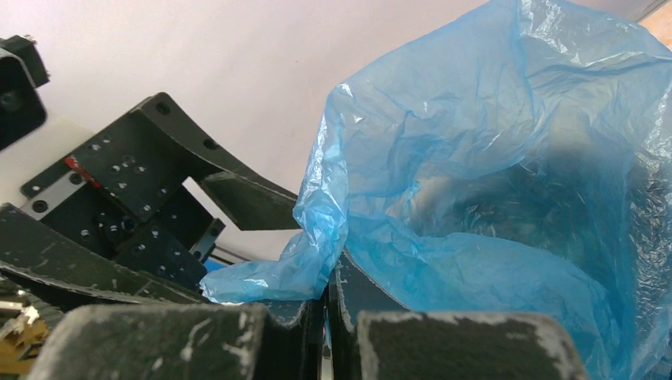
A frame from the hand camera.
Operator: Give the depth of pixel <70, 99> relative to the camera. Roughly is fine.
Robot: 498 millimetres.
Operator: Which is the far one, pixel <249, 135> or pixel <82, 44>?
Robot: Pixel <249, 135>.
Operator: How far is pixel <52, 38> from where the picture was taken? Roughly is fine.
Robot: 445 millimetres.
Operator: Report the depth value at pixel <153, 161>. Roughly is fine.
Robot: 197 millimetres.
